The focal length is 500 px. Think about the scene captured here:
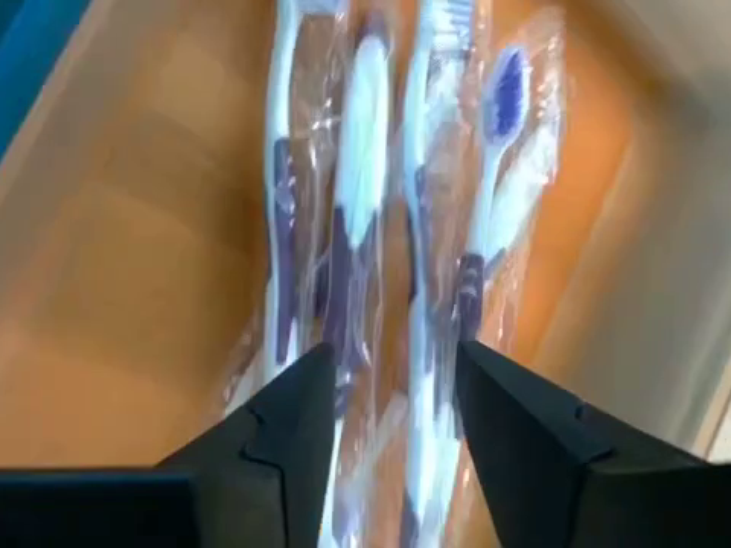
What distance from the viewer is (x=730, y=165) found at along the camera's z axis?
7.08 inches

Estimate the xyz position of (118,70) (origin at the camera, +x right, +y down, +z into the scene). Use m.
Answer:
(-0.061, -0.050, 0.119)

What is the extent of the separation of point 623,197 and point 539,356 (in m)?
0.072

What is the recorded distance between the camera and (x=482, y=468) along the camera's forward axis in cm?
9.0

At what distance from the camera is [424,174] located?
143mm

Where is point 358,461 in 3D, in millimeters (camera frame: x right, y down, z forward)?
(-2, 53, 138)

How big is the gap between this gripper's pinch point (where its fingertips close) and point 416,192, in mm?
53

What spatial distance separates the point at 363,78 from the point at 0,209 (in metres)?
0.099

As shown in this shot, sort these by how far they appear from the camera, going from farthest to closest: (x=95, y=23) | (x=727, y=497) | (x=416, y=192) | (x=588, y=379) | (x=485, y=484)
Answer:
(x=588, y=379) > (x=416, y=192) > (x=95, y=23) > (x=485, y=484) > (x=727, y=497)

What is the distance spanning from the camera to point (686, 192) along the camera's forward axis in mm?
186

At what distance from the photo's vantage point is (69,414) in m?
0.124

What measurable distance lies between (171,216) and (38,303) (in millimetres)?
38

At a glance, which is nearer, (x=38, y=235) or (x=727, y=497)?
(x=727, y=497)

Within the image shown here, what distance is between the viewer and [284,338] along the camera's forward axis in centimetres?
13.2

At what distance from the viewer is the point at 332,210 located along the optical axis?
139 millimetres

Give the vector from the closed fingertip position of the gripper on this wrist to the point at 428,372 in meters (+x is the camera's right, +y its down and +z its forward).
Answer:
(0.009, 0.009, 0.030)

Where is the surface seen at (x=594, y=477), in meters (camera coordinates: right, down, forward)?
(0.026, 0.023, 0.057)

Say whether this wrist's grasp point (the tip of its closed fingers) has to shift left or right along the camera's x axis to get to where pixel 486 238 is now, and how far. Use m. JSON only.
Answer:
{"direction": "right", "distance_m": 0.027}

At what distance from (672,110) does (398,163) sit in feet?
0.402

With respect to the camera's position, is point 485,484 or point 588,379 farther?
point 588,379

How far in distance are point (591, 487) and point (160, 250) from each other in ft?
0.368

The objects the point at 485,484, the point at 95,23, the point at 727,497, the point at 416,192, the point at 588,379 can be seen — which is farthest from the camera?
the point at 588,379

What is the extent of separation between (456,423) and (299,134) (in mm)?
94

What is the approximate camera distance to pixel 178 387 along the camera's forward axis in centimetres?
13.6

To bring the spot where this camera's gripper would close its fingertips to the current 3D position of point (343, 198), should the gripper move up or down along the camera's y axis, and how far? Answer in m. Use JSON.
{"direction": "up", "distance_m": 0.040}

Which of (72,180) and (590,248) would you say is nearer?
(72,180)

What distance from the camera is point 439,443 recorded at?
0.142m
